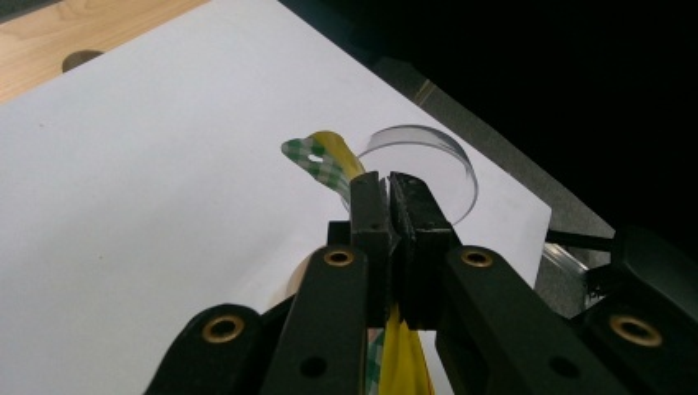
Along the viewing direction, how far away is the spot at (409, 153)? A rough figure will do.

19 cm

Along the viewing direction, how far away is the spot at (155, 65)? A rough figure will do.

35 cm

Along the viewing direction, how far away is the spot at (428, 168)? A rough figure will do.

19 cm

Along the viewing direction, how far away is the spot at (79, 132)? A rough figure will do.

30 cm

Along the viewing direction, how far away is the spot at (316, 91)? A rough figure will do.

42 cm

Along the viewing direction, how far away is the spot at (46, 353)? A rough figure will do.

23 cm

